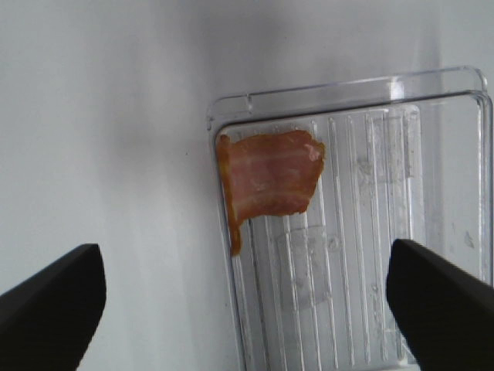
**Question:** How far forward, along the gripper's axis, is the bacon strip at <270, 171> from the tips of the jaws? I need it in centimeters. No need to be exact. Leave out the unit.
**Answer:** 11

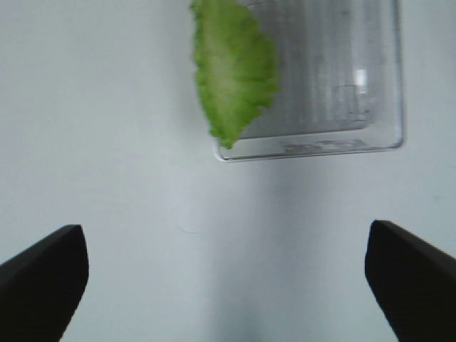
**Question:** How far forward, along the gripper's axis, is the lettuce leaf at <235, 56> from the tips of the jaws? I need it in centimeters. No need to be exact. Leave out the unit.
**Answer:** 18

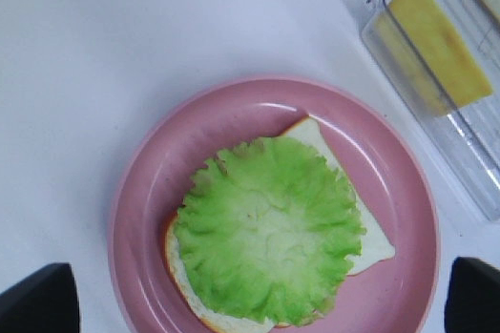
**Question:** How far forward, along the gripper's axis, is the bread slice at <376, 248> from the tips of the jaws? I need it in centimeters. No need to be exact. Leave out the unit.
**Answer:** 17

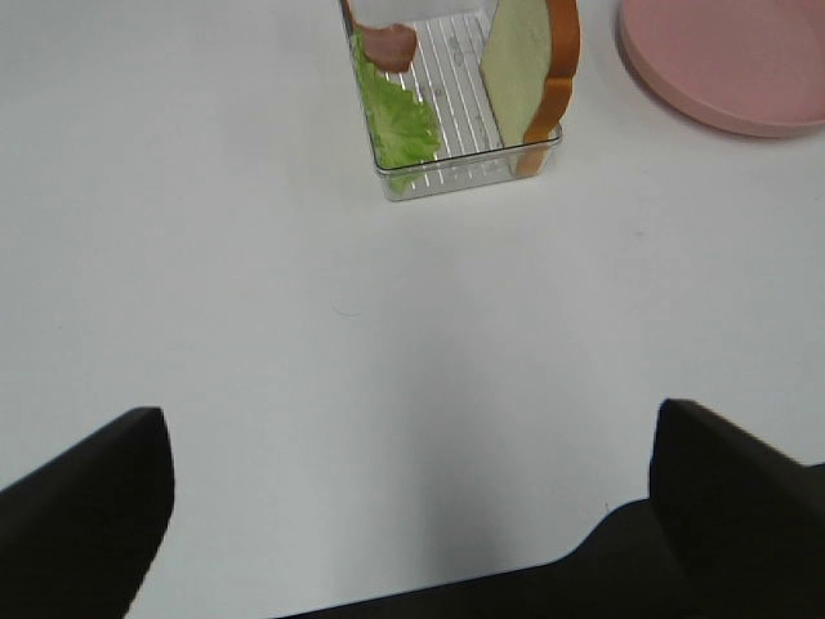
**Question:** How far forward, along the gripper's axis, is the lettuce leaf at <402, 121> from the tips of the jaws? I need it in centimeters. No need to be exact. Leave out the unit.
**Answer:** 40

